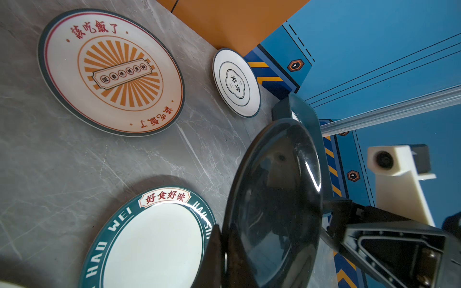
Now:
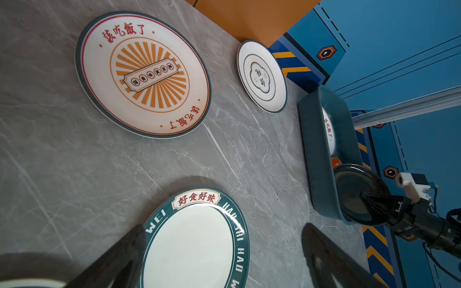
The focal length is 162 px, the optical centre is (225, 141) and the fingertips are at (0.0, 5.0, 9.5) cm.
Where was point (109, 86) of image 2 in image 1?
[75, 81]
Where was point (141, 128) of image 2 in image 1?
[109, 125]
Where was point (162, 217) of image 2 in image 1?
[128, 215]
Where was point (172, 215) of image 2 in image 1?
[138, 213]
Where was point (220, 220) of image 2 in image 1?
[189, 219]
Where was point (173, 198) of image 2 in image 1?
[140, 195]
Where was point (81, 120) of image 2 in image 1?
[41, 114]
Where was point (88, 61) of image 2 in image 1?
[52, 54]
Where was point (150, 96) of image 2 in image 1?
[120, 94]
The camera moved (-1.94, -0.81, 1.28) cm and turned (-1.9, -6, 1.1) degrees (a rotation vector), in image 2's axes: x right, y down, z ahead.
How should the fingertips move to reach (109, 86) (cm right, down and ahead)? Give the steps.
Same point in image 1: (75, 81)
Lens distortion: small
Corrected for the turn = (75, 81) rotated by (1.9, 6, -1.1) degrees = (101, 83)
Parallax in x = 101 − 109 = -8 px, too small to triangulate
Depth by eye ≈ 20.7 cm
Right of the camera ≈ -14.9 cm
Down from the camera ≈ -6.7 cm
From the fingertips = (right, down, depth) − fingertips = (-14.9, -6.7, 20.7) − (0.0, 5.0, 9.5) = (-14.9, -11.7, 11.2) cm
Between the fingers? no
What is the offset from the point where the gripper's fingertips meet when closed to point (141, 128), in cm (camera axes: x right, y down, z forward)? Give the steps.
Same point in image 1: (109, 125)
Lens distortion: small
Corrected for the turn = (109, 125) rotated by (1.9, 6, -1.1) degrees = (132, 123)
Parallax in x = 132 − 141 = -9 px, too small to triangulate
Depth by eye ≈ 21.5 cm
Right of the camera = (x − centre x) × depth ÷ focal length = (141 − 225) × 21.5 ÷ 162 = -11.1 cm
Down from the camera = (y − centre y) × depth ÷ focal length = (128 − 141) × 21.5 ÷ 162 = -1.7 cm
From the fingertips = (right, down, depth) − fingertips = (-11.1, -1.7, 21.5) − (0.0, 5.0, 9.5) = (-11.1, -6.7, 12.0) cm
Between the fingers? no
